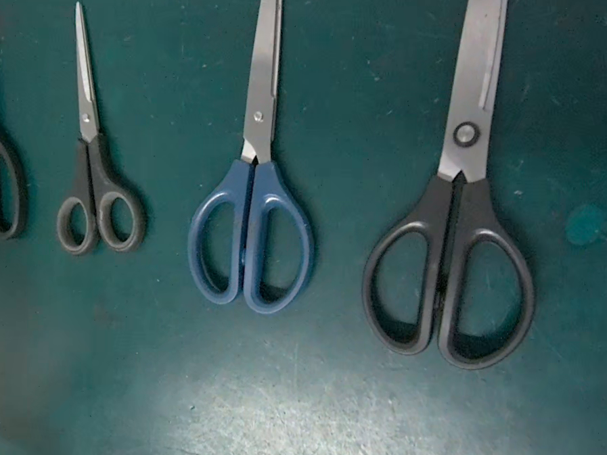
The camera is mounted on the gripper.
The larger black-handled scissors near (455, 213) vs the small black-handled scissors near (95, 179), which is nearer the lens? The larger black-handled scissors.
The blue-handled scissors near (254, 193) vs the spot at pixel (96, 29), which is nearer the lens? The blue-handled scissors near (254, 193).
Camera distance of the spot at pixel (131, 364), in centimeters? Approximately 25.8 cm.
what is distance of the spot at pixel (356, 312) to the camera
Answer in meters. Approximately 0.222 m.
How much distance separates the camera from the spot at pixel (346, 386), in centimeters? Approximately 22.3 cm.
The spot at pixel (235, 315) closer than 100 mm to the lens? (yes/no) No.
